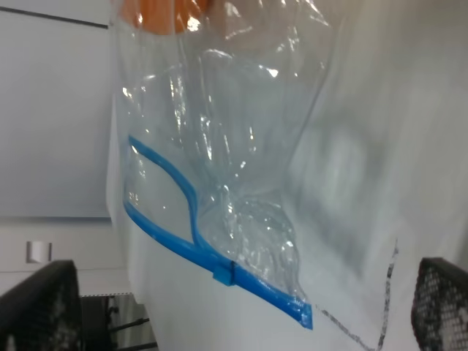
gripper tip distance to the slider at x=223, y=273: 8 centimeters
